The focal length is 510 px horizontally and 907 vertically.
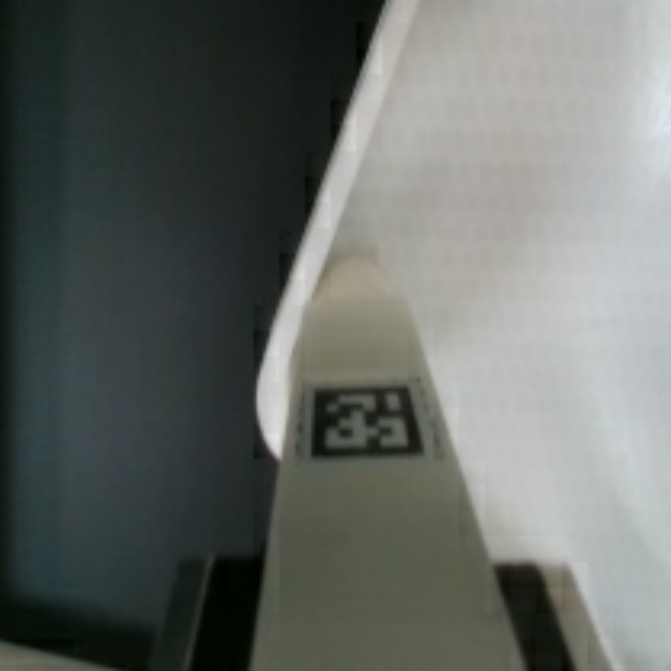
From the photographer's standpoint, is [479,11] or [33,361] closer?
[479,11]

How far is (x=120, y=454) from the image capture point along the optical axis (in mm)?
190

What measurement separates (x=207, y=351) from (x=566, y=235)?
0.128m

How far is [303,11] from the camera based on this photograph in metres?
0.165

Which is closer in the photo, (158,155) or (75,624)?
(158,155)

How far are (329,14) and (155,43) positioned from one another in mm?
57

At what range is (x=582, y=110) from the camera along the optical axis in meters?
0.168

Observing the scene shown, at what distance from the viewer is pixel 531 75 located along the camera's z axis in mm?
166

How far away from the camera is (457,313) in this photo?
7.04 inches

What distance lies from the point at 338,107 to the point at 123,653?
0.477 feet

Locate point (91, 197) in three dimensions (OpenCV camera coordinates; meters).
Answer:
(-0.084, -0.027, 0.175)

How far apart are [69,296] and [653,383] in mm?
209

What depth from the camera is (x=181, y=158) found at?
0.173 metres

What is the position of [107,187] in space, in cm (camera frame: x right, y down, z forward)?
(-7.8, -2.9, 17.5)

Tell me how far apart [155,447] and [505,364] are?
0.129 m

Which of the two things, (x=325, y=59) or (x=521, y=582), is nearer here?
(x=521, y=582)

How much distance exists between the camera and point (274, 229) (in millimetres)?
176

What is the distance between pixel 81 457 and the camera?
0.190 metres

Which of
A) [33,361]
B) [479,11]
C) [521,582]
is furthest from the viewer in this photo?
[33,361]

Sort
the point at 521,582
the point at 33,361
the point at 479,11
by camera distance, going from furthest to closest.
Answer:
the point at 33,361
the point at 479,11
the point at 521,582

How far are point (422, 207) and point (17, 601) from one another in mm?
177

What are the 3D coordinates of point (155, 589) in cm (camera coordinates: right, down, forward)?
(-7.0, 5.5, 19.8)

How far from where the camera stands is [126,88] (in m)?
0.169
